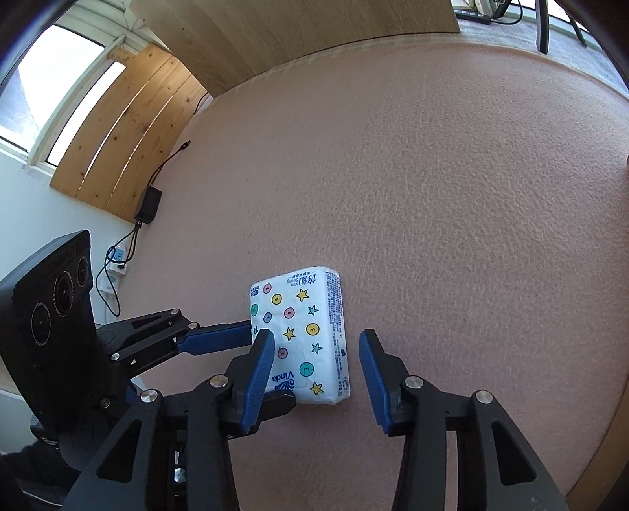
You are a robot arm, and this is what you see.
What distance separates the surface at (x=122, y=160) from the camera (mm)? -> ~390 mm
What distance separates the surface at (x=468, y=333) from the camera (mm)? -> ~103 mm
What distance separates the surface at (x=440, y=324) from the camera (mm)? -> ~113 mm
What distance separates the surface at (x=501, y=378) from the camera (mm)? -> ~87 mm
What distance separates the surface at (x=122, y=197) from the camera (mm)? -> ~418 mm
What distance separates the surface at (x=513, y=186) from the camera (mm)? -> ~103 mm
